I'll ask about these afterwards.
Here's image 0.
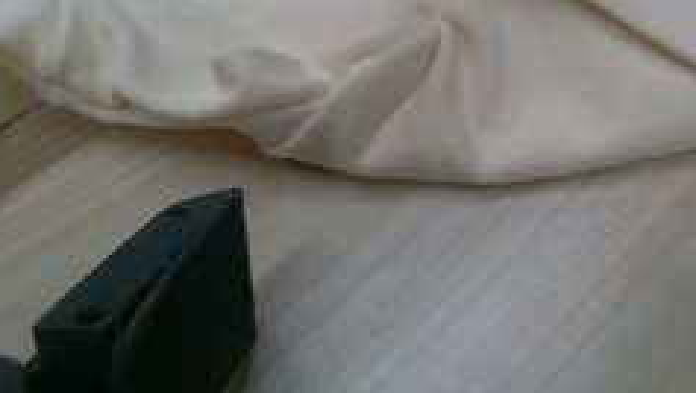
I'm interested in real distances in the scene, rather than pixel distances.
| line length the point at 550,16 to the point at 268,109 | 6 centimeters. |
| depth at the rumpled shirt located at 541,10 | 12 centimeters. |
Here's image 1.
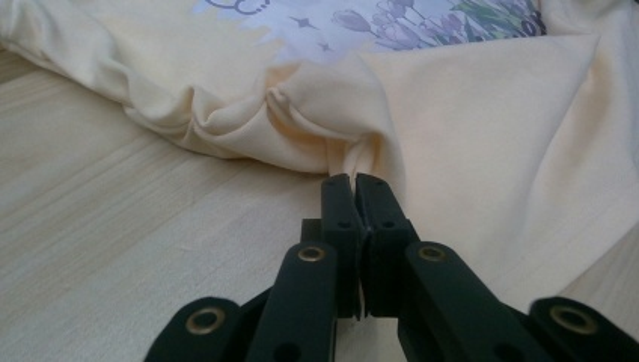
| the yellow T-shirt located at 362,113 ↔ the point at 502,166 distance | 8 centimeters. |
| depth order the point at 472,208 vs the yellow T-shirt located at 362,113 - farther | The point at 472,208. |
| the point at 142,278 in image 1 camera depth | 10 centimeters. |
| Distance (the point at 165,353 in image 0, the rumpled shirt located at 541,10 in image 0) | 9 centimeters. |
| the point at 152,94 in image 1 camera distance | 12 centimeters. |
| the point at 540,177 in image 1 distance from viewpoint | 15 centimeters. |
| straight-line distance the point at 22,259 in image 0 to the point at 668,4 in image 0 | 12 centimeters. |
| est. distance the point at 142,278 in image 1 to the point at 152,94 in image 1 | 6 centimeters. |
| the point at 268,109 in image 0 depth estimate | 11 centimeters. |
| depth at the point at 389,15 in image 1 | 20 centimeters. |
